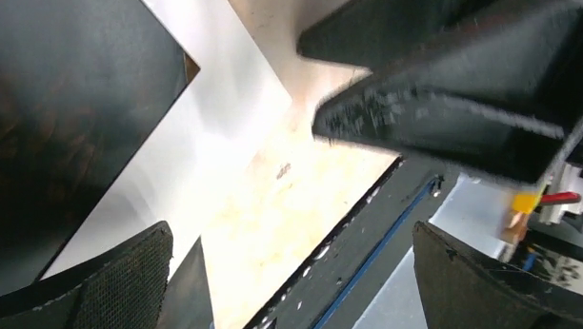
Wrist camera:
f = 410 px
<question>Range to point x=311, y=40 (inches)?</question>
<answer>approx. 7.6 in</answer>
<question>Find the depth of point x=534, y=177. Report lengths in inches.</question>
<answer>approx. 5.4 in</answer>
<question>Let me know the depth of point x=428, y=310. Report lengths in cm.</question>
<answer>approx. 13.1 cm</answer>
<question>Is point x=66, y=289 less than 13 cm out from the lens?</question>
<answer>yes</answer>
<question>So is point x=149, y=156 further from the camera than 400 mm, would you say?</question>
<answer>no</answer>
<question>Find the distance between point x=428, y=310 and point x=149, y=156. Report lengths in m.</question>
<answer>approx. 0.111 m</answer>
